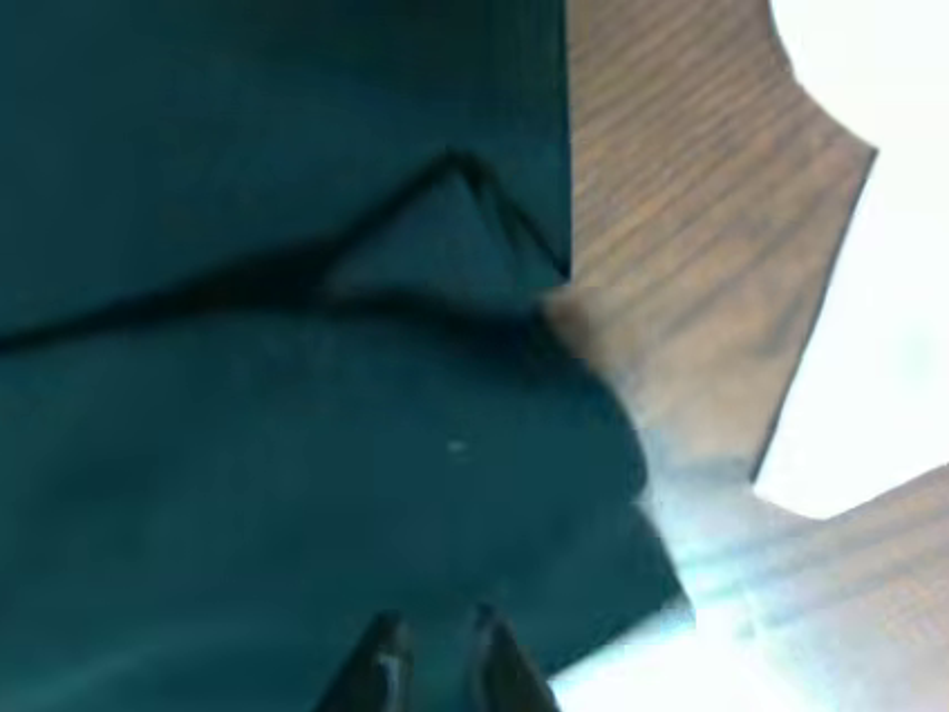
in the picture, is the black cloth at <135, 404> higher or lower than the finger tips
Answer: higher
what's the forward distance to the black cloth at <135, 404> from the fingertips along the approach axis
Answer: 14.4 cm
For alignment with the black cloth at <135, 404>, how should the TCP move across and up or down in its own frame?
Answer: left by 10.1 cm; down by 2.9 cm
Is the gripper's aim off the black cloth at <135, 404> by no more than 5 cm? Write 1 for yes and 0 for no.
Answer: 0
